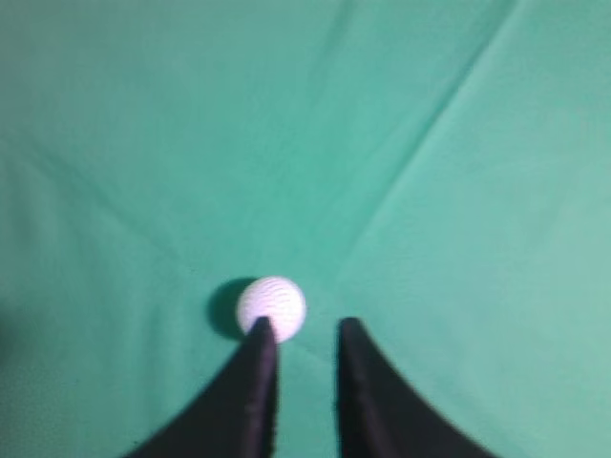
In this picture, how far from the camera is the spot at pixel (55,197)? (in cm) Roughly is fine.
36

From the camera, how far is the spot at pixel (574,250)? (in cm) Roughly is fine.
39

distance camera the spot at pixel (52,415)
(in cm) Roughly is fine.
33

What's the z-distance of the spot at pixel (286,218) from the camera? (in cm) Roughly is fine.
37

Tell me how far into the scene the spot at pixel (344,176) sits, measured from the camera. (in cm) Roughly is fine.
38

